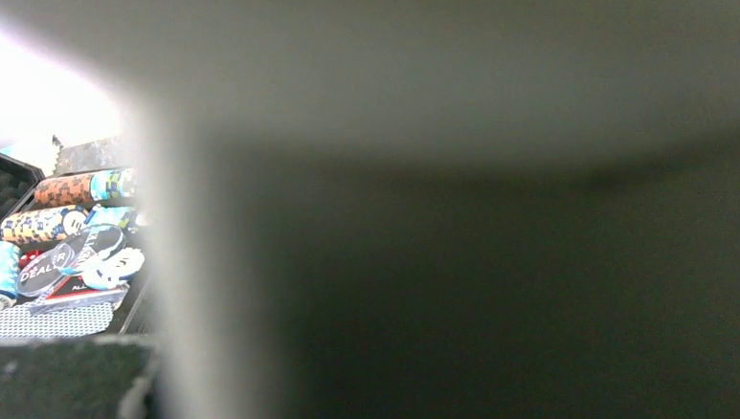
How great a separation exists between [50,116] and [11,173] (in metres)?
0.215

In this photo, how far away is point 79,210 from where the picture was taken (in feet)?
1.417

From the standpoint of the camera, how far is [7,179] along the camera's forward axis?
1.609ft

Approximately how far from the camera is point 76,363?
34 millimetres

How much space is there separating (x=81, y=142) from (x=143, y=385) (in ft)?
2.672

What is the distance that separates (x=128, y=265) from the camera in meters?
0.373

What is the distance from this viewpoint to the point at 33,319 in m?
0.336

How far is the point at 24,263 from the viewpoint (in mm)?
394

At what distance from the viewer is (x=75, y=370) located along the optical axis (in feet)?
0.109

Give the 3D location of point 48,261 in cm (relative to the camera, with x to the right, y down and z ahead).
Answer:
(-28.9, 4.7, 38.4)

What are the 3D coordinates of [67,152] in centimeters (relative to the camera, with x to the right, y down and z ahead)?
(-45.6, -8.6, 64.2)

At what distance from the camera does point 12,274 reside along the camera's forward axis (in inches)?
14.85

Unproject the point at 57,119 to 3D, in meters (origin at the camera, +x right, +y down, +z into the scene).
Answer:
(-0.489, -0.142, 0.667)

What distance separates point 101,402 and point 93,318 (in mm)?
375

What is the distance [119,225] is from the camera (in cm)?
40.3

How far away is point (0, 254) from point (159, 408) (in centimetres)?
47.3
